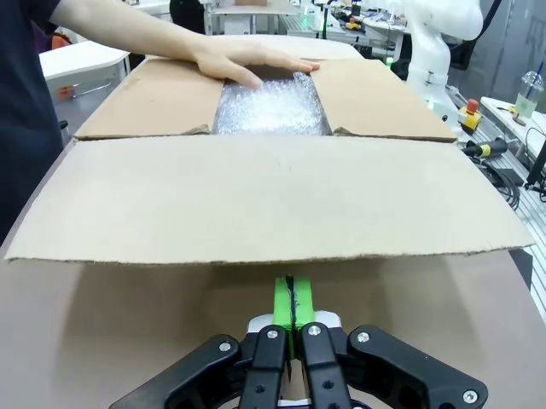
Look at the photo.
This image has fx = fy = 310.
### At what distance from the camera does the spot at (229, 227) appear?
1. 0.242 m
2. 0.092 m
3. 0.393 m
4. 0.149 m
4

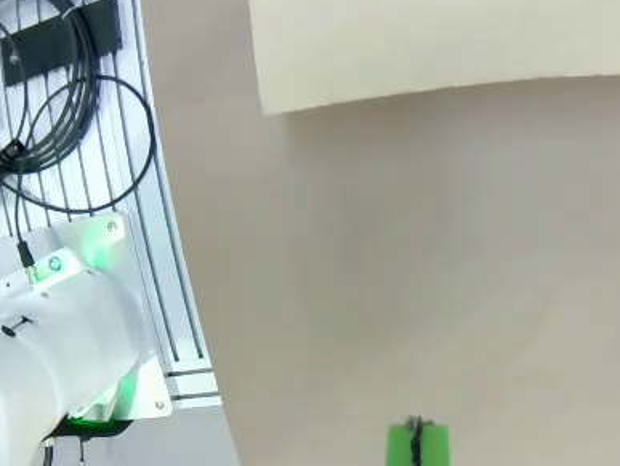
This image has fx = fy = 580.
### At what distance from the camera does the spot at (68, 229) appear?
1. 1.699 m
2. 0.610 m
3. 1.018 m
2

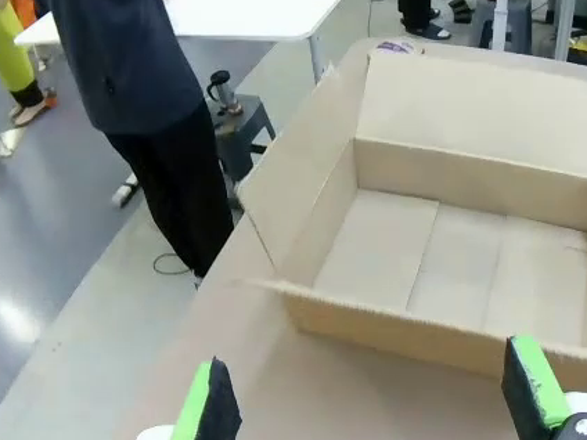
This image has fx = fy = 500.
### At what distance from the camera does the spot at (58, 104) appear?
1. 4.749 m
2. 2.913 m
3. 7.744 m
2

